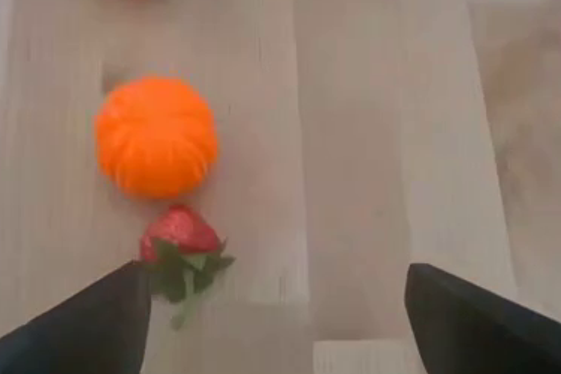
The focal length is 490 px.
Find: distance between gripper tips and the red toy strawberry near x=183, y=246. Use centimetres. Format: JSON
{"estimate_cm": 8.1}
